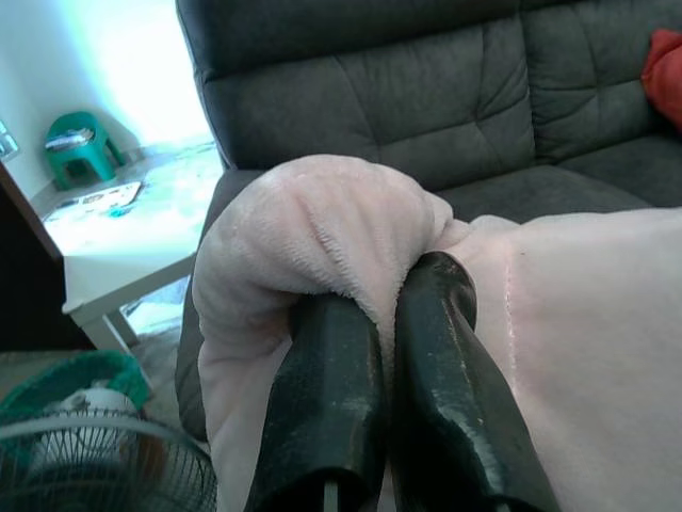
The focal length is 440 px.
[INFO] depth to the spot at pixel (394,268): 7.7 cm
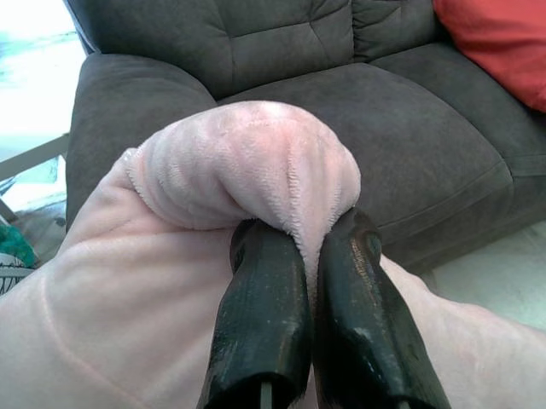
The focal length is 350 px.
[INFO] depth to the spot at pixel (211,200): 8.7 cm
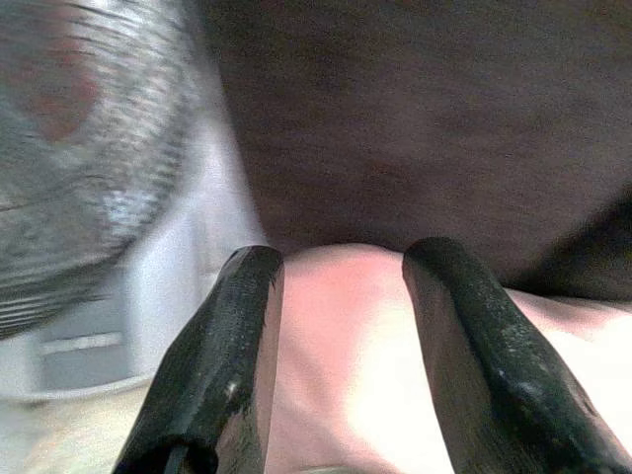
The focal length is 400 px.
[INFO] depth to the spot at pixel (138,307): 42.1 cm
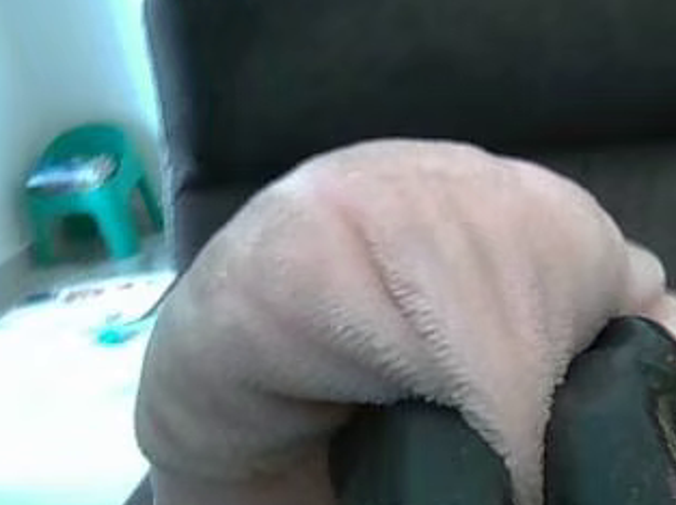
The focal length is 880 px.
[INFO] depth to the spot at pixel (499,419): 7.0 cm
